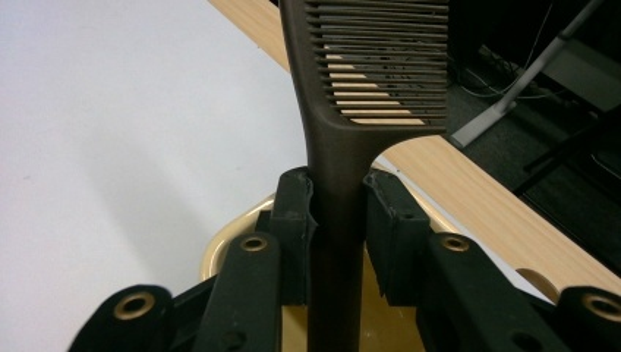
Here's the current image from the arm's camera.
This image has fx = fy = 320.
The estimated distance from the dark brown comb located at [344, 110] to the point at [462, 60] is 154.3 centimeters.
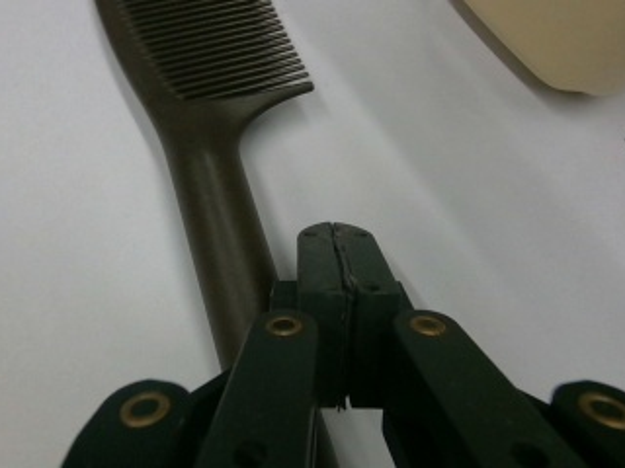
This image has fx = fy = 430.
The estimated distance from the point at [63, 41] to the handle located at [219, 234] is 9.4 centimeters.
